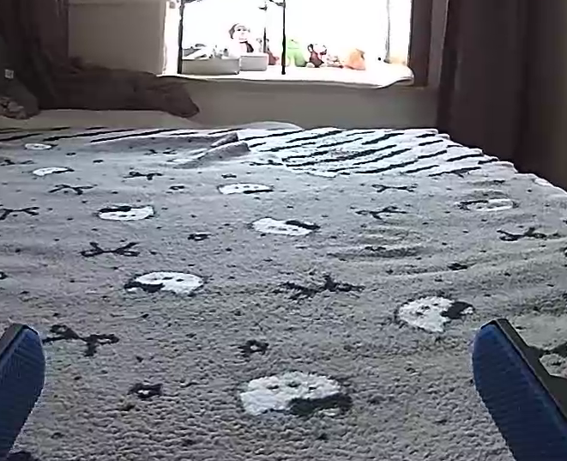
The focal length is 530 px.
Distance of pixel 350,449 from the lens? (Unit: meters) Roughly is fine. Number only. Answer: 0.4
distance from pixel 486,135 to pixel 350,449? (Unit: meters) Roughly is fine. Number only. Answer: 1.7
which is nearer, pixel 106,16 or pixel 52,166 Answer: pixel 52,166
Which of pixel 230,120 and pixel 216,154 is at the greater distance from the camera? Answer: pixel 230,120
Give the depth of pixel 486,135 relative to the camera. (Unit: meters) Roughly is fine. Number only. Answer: 1.9
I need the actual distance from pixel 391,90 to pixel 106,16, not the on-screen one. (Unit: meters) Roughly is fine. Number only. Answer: 1.1
